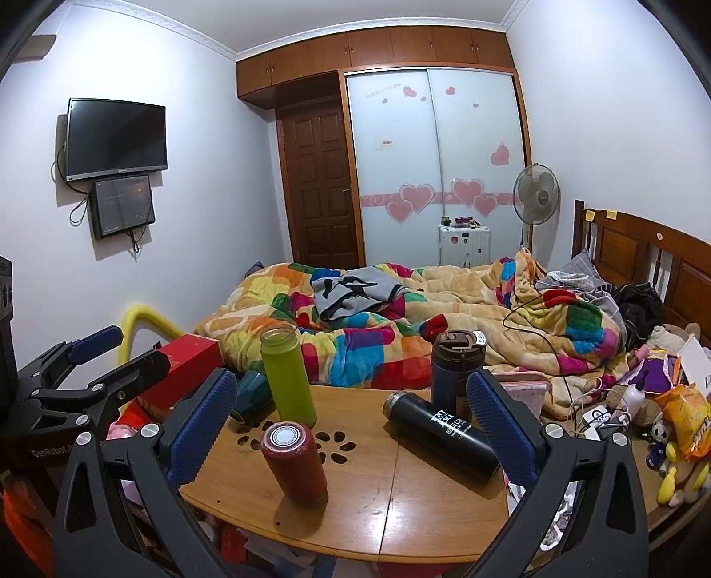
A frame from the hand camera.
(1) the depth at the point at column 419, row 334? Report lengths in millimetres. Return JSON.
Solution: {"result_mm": 804}
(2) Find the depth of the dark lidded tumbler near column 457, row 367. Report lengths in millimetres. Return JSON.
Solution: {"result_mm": 348}
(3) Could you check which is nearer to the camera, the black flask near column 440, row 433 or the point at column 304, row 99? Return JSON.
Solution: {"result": "black flask near column 440, row 433"}
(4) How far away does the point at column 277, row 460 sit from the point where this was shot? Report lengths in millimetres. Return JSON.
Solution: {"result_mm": 238}
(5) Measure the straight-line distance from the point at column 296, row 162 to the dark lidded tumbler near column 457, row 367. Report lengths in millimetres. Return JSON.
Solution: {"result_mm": 2930}
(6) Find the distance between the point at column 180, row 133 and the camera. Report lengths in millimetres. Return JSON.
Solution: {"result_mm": 1365}
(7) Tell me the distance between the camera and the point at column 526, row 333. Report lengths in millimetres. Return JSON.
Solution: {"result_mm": 720}
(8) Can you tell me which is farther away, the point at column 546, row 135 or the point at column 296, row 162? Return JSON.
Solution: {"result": "point at column 296, row 162"}
